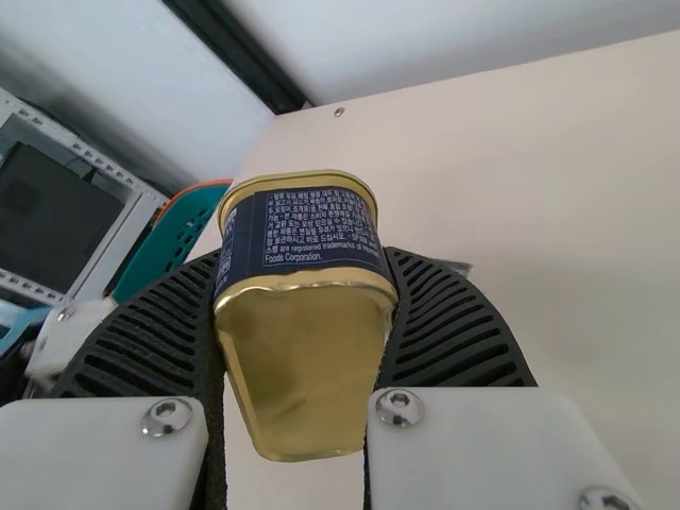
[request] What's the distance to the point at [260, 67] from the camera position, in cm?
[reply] roughly 57.3 cm
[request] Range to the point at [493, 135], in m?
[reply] roughly 0.339 m
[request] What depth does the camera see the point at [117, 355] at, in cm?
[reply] roughly 8.1 cm
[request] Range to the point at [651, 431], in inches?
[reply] roughly 7.4 in
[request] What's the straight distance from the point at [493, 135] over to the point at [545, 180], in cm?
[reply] roughly 7.1 cm
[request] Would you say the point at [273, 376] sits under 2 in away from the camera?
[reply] no
